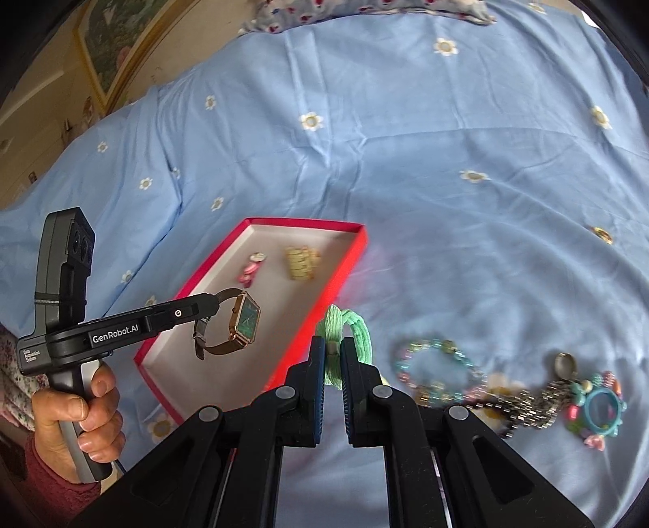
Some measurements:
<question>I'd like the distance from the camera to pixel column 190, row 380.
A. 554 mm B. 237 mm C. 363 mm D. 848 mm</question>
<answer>B</answer>
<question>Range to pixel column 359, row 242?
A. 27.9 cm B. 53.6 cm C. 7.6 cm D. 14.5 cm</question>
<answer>A</answer>
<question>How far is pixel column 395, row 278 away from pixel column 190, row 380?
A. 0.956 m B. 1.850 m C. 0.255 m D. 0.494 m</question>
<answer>C</answer>
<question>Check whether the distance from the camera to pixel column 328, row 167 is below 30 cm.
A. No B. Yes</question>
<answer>A</answer>
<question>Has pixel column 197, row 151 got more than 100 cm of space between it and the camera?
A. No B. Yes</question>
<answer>A</answer>
